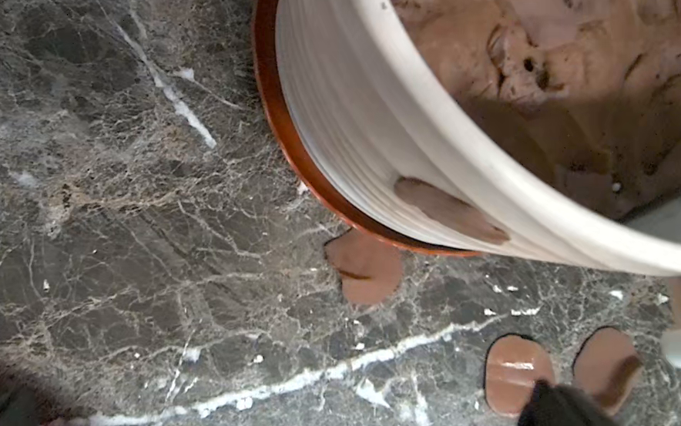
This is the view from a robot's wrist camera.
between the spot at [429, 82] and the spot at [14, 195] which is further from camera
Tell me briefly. Looks like the spot at [14, 195].
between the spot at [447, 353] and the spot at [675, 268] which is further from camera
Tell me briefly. Looks like the spot at [447, 353].
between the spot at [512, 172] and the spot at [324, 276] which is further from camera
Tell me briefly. Looks like the spot at [324, 276].
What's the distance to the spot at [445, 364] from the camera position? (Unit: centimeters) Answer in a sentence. The camera is 30.9 centimeters from the spot at [445, 364].
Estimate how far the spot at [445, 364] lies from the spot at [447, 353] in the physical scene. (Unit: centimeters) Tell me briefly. roughly 0.6 centimeters
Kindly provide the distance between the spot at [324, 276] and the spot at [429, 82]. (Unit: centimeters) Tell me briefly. Around 18.8 centimeters.
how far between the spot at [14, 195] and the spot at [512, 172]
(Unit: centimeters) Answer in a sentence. I get 24.8 centimeters.
